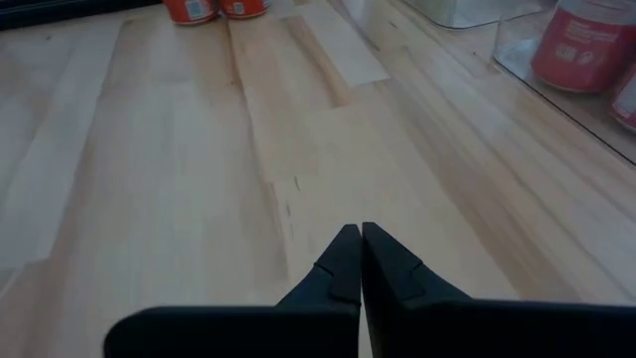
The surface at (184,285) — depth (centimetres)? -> 17.9 centimetres.
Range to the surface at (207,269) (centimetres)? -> Its depth is about 18.4 centimetres.
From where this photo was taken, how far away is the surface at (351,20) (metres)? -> Looks like 0.389 metres.
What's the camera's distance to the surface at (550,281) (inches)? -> The depth is 6.6 inches.
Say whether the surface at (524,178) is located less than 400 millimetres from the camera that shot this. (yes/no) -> yes
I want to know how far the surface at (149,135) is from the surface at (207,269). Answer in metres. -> They're about 0.145 metres apart.
